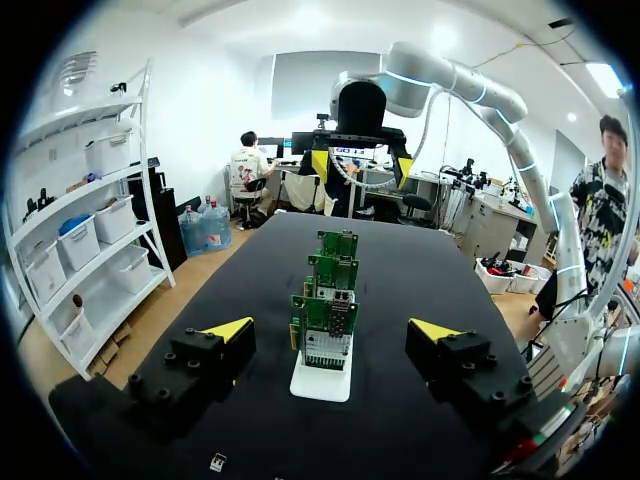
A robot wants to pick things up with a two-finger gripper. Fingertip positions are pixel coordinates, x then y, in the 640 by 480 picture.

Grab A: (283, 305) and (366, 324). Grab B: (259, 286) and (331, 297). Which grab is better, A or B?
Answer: A

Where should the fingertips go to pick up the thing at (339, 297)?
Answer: [[282, 309], [367, 319]]

